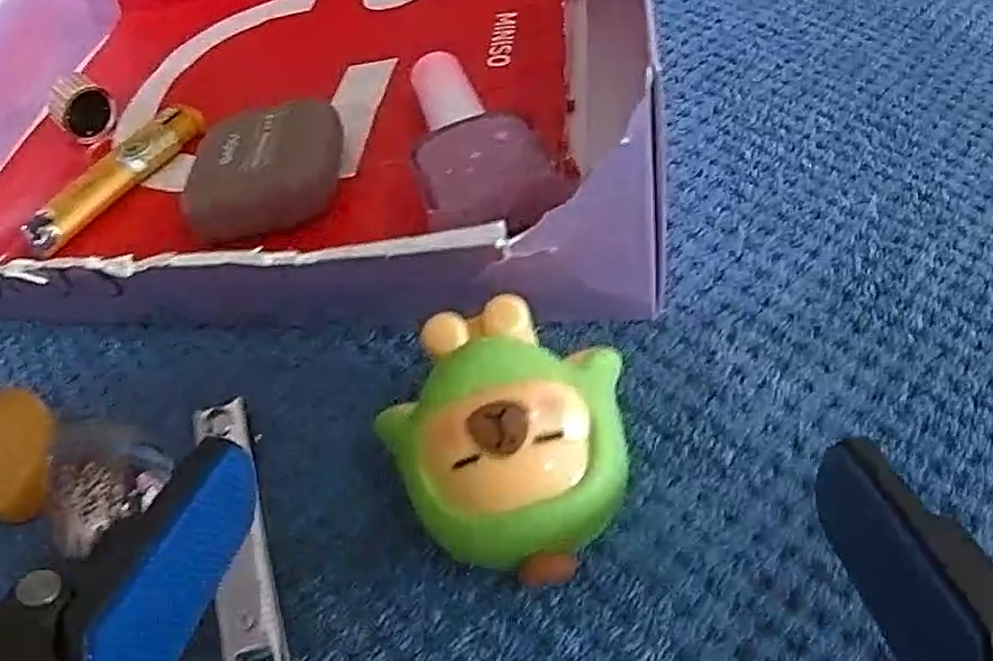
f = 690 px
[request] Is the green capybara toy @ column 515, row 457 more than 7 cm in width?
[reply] No.
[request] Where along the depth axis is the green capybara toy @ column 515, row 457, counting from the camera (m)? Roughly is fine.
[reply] I'd estimate 0.11 m.
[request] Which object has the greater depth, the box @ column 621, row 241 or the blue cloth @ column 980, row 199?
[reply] The blue cloth.
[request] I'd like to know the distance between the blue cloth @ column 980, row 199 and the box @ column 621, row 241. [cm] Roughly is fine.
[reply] Best guess: 12 cm.
